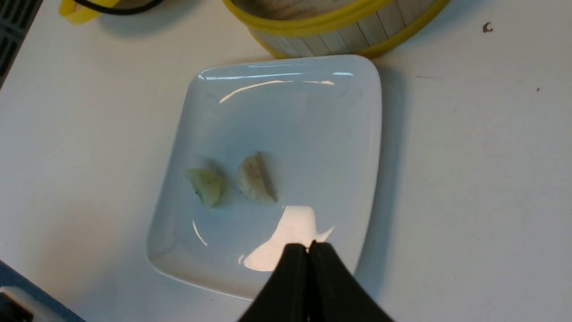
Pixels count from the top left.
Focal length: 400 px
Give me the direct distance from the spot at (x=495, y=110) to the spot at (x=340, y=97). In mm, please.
134 millimeters
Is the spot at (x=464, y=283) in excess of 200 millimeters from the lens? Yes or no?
Yes
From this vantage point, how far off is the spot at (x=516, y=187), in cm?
30.6 centimeters
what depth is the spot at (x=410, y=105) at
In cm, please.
36.3 centimeters
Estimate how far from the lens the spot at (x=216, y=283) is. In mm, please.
396 millimeters
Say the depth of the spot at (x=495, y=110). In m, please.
0.329 meters
